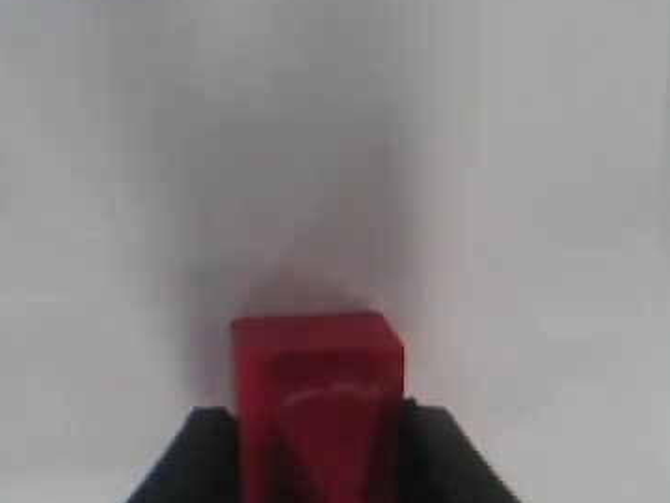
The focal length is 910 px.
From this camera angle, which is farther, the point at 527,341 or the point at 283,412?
the point at 527,341

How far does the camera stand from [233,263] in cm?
12.2

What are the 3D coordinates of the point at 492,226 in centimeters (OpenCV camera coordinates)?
(2.2, -0.3, 12.7)

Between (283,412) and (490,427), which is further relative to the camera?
(490,427)

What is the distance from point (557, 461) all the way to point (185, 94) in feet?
0.247

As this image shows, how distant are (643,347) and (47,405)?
8.4 cm

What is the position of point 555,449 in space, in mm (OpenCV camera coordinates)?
(32, 29, 136)

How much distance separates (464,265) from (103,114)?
0.173 ft

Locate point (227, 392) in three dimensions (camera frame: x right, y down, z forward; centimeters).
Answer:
(-1.5, 1.9, 12.6)

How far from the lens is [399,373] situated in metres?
0.115

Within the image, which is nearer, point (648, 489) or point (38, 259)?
point (38, 259)

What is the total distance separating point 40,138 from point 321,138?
0.036 meters

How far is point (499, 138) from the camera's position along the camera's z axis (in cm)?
12.5

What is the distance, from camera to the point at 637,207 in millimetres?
131

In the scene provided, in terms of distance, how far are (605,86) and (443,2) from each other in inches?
1.01

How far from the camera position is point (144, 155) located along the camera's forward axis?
11.7 cm

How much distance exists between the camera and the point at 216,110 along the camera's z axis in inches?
4.63

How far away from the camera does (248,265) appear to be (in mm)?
123

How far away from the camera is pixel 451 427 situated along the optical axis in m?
0.110

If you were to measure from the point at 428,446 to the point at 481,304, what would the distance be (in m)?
0.032

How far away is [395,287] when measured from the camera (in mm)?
127
